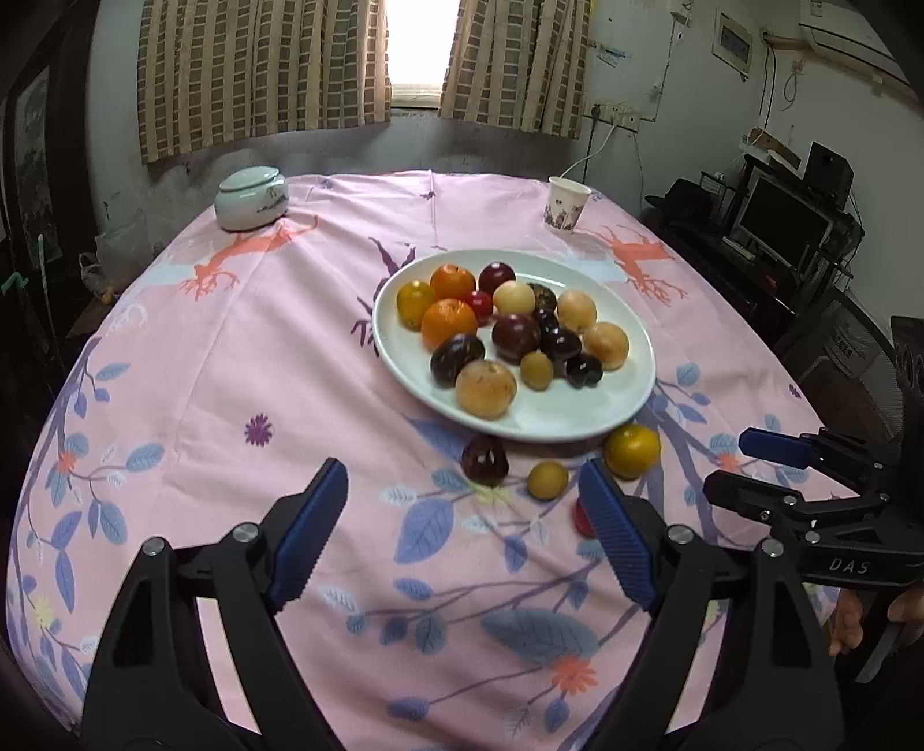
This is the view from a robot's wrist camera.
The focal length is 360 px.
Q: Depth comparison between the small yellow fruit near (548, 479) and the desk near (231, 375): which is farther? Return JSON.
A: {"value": "desk"}
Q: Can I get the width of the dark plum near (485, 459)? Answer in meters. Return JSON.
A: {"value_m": 0.031}
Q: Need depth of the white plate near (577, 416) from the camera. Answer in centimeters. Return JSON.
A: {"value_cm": 26.5}
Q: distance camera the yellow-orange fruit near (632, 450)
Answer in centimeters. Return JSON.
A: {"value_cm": 21.8}
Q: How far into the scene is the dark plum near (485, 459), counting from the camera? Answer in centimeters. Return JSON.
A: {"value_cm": 21.5}
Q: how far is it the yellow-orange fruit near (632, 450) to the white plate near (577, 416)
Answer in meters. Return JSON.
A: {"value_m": 0.057}
